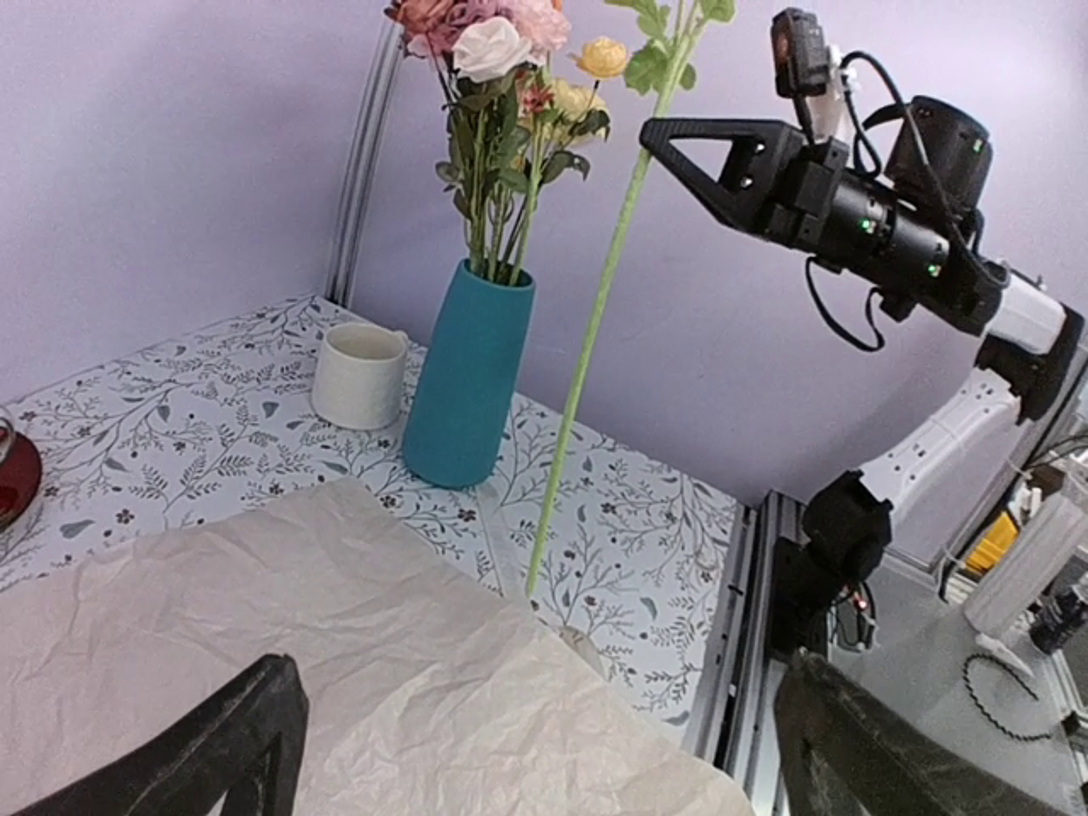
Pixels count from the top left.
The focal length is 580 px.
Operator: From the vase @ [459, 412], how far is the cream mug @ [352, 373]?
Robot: 13.1 cm
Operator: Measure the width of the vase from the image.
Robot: 8.6 cm
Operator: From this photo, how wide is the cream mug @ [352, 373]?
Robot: 9.3 cm
